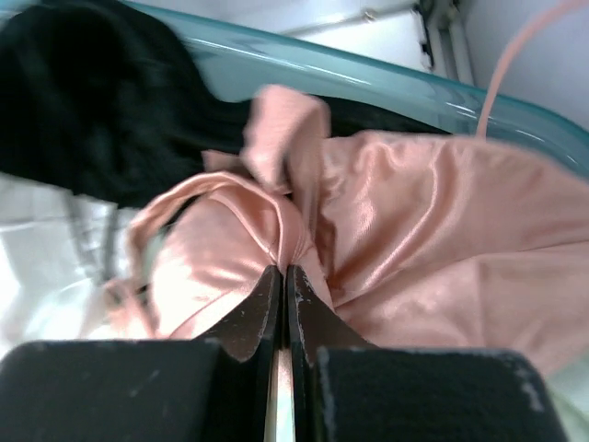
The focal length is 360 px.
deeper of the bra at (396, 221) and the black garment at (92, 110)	black garment
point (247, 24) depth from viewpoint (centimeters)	25.8
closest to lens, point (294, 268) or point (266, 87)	point (294, 268)
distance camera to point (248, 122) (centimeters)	16.7
